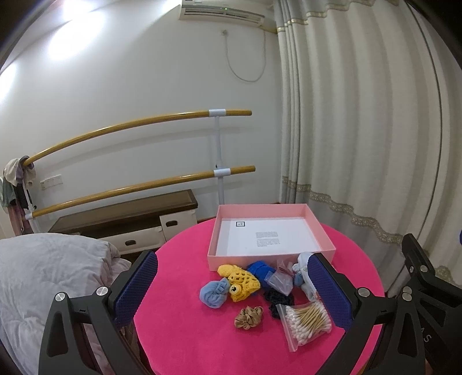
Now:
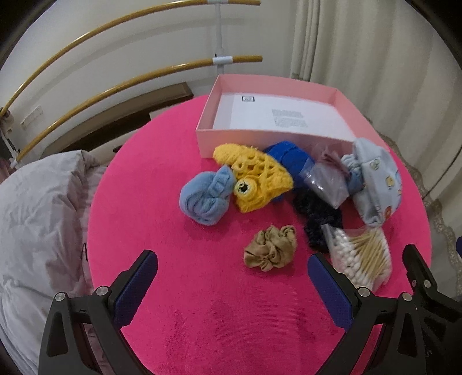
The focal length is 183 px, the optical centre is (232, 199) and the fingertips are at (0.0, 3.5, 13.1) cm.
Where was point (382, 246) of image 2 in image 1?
[320, 311]
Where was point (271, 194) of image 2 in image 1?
[249, 291]
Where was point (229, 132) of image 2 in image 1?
[227, 257]
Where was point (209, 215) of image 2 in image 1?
[215, 303]
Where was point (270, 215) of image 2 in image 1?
[249, 302]
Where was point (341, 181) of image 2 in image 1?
[289, 280]
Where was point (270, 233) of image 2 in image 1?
[247, 309]
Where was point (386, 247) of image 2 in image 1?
[324, 311]
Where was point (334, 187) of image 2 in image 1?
[284, 284]
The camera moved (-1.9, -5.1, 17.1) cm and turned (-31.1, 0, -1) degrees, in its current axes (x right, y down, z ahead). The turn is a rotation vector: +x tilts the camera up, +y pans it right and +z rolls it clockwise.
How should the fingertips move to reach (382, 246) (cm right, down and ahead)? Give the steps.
In image 1: (320, 311)
Lens distortion: too large to triangulate
Depth by eye ~ 16.3 cm
Right of the camera ~ 18.4 cm
Down from the camera ~ 5.8 cm
From the fingertips = (right, down, depth) - fingertips = (18.4, 5.8, 16.3) - (0.0, 3.5, 13.1) = (18.4, 2.3, 3.2) cm
If I closed now, would that point be between the fingertips? no
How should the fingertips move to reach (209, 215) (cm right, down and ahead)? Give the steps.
In image 1: (215, 303)
Lens distortion: too large to triangulate
Depth by eye ~ 19.9 cm
Right of the camera = (x - centre x) * depth / focal length = (209 - 232) * 19.9 / 183 = -2.5 cm
Down from the camera = (y - centre y) * depth / focal length = (215 - 199) * 19.9 / 183 = 1.7 cm
From the fingertips = (right, down, depth) - fingertips = (-2.5, 1.7, 19.9) - (0.0, 3.5, 13.1) = (-2.5, -1.8, 6.8) cm
If I closed now, would that point be between the fingertips? no
